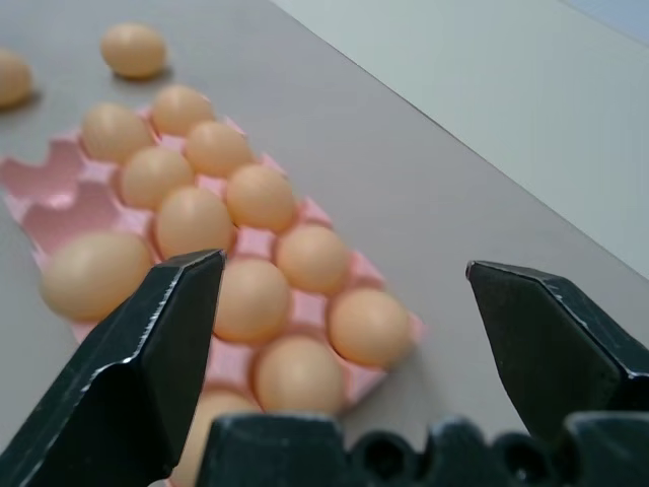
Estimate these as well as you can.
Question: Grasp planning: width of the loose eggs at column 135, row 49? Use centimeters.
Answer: roughly 5.2 cm

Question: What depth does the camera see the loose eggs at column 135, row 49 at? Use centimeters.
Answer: roughly 31.9 cm

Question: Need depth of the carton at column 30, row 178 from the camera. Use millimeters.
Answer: roughly 244 mm

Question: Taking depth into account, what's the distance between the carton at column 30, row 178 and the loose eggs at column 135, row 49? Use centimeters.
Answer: roughly 14.1 cm

